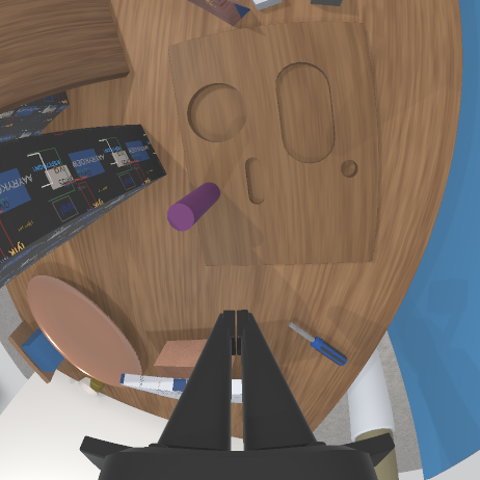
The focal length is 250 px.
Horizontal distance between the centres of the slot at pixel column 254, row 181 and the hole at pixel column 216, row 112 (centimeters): 6.4
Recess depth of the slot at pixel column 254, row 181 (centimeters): 0.6
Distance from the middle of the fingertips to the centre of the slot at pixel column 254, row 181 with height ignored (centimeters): 4.7
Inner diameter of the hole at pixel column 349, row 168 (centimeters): 1.5
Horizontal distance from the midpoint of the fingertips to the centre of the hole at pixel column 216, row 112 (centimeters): 10.9
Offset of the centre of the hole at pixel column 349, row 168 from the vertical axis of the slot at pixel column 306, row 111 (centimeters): 5.5
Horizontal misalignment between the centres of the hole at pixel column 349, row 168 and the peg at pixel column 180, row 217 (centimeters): 11.7
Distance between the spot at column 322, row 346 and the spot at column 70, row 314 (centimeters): 38.9
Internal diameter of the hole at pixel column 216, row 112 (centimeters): 5.0
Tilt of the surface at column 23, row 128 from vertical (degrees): 0
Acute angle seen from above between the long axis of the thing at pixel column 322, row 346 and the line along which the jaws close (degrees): 38
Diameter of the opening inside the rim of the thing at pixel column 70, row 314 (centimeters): 25.4
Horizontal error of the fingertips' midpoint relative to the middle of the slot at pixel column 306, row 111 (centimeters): 11.0
